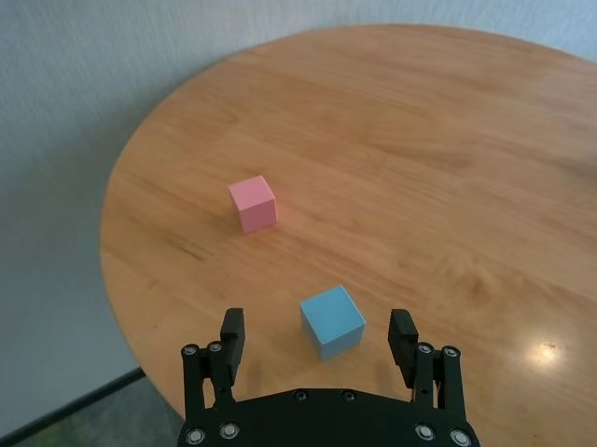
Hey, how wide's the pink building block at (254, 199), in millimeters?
31 millimeters
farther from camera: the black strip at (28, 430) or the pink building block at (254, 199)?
the black strip
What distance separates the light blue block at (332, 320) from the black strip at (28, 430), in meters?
1.06 meters
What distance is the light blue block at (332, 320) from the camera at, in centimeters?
22 centimeters
